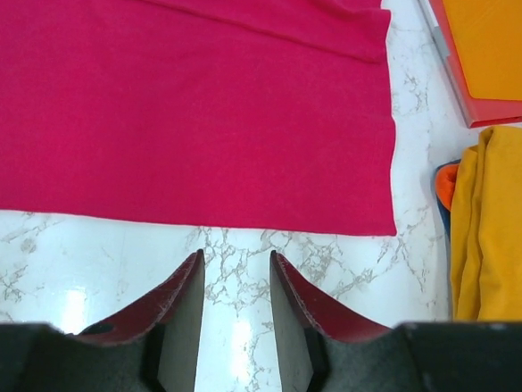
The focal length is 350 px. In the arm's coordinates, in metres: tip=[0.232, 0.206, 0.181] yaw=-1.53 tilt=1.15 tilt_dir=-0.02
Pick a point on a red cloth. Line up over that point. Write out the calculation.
Red cloth: at (198, 111)
Going straight down, the gripper lands at: (215, 288)
Gap right in the image ≈ -0.018 m
Gap up in the image ≈ 0.174 m
Image right, in the arm's axes = (cos(yaw), sin(yaw)) = (cos(-1.53), sin(-1.53)) = (0.041, -0.999)
Image up, in the arm's axes = (-sin(yaw), cos(yaw)) = (0.999, 0.041)
Move = gap right · image right + gap up · image up = -0.018 · (0.041, -0.999) + 0.174 · (0.999, 0.041) = (0.173, 0.025) m
Goal = tip + move = (0.232, 0.206) + (0.173, 0.025) = (0.405, 0.231) m
Length of the move = √(0.173² + 0.025²) = 0.175 m
Lined up already (within 0.02 m)? 0.175 ≥ 0.02, so no
